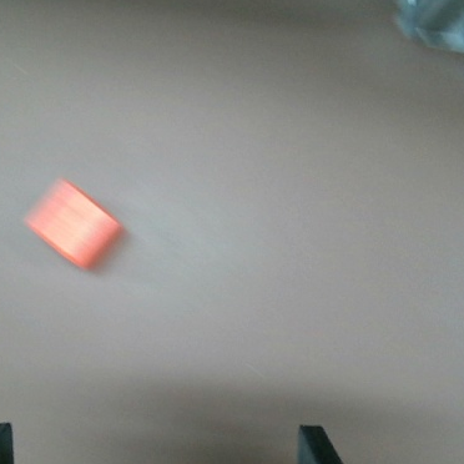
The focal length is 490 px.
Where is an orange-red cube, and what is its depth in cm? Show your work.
Pixel: (74, 223)
Edges: (54, 250), (94, 202)
Span in the image = sqrt((94 - 54)^2 + (250 - 202)^2) = 62 px
Actual span ≈ 5.1 cm
Distance from the camera = focal length * actual span / span in the image = 490 * 5.1 / 62 = 40.3 cm
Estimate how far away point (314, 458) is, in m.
0.13
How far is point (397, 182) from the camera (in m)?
0.45
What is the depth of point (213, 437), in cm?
42.9
